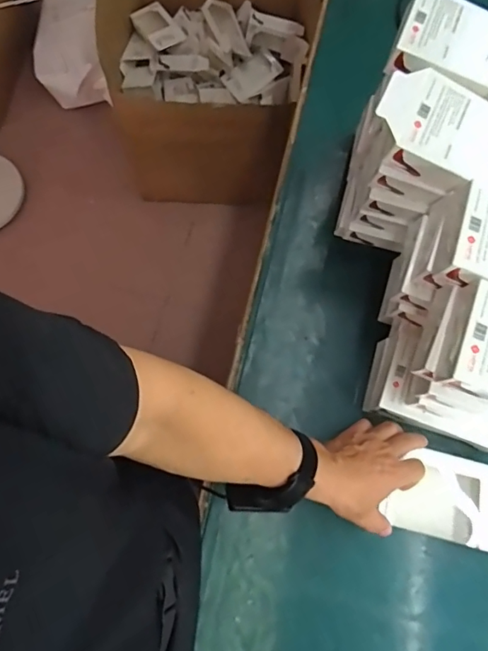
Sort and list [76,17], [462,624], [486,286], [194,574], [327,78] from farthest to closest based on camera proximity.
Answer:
[76,17] > [327,78] > [462,624] > [194,574] > [486,286]

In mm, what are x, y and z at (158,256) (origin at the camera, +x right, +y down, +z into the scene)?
(-285, -231, 1608)

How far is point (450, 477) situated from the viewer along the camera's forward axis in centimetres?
58.2

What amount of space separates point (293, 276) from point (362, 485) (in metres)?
0.311

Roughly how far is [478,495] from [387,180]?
386mm

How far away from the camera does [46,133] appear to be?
1444mm

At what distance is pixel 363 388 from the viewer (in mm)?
644

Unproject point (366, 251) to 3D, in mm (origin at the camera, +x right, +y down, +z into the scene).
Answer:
(182, -110, 709)

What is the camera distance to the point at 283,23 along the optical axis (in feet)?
4.413

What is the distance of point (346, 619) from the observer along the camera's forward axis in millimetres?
571

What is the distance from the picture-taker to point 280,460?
0.447 metres

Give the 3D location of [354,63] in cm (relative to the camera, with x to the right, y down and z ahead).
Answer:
(24.4, -57.6, 102.9)

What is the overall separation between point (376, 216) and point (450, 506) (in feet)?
1.172

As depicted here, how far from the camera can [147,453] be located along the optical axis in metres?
0.400

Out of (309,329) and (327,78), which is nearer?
(309,329)

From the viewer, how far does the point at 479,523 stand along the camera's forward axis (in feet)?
1.850

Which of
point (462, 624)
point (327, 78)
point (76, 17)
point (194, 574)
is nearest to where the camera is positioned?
point (194, 574)

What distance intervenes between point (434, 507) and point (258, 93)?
1.292 metres

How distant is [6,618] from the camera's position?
210 millimetres

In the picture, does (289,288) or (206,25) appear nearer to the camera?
(289,288)

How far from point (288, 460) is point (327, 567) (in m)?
0.209

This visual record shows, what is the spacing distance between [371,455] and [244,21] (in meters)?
1.359

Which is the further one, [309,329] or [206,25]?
[206,25]
